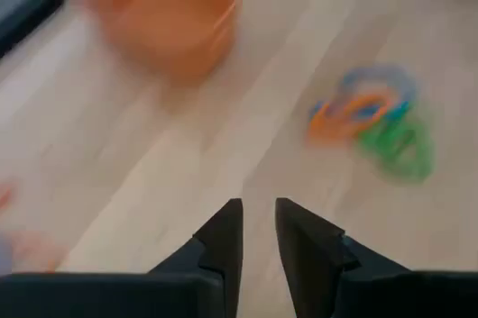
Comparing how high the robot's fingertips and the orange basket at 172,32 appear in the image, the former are lower.
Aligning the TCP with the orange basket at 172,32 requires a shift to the left.
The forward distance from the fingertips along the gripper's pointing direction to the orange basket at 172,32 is 10 in.
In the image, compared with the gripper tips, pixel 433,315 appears lower.
